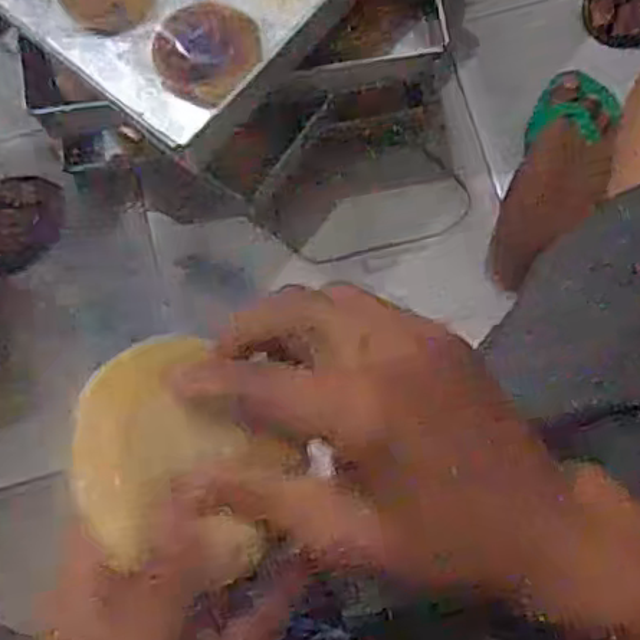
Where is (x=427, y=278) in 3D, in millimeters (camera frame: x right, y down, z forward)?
(126, -49, 953)

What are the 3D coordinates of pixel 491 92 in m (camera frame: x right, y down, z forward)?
(0.197, -0.263, 0.931)

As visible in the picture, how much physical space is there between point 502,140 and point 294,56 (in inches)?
10.37

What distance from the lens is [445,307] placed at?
0.96 meters

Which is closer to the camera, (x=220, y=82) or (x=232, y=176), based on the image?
(x=220, y=82)

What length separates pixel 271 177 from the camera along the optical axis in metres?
0.90

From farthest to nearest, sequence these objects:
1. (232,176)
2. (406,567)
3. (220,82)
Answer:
1. (232,176)
2. (220,82)
3. (406,567)

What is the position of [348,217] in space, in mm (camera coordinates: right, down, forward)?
(33, -117, 929)

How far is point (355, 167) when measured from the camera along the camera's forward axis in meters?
0.91

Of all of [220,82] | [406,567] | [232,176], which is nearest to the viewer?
[406,567]

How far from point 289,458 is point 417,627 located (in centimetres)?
8.1

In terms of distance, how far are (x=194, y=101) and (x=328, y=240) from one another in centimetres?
25.6

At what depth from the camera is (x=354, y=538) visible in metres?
0.33

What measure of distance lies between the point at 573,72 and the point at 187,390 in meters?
0.74

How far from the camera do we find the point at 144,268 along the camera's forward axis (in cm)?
93.9

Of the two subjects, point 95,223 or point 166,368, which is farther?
point 95,223

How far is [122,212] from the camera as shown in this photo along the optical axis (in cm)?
93.8

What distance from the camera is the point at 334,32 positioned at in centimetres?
85.1

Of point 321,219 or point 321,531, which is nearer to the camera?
point 321,531

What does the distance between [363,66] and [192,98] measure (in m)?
0.22

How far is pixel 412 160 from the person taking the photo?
91.2 centimetres

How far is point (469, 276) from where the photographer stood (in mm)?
949

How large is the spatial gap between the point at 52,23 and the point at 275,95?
0.23 metres
